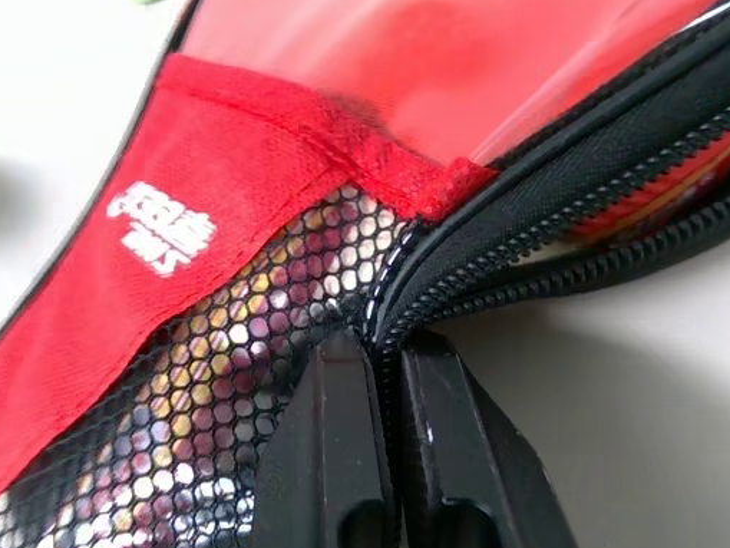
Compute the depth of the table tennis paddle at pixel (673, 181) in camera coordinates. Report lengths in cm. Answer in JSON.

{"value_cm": 7.9}

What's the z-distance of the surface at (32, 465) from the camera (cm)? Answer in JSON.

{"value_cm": 11.4}

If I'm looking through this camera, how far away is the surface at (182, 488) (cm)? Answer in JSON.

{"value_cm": 9.7}

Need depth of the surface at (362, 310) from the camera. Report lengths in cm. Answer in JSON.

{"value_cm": 9.2}

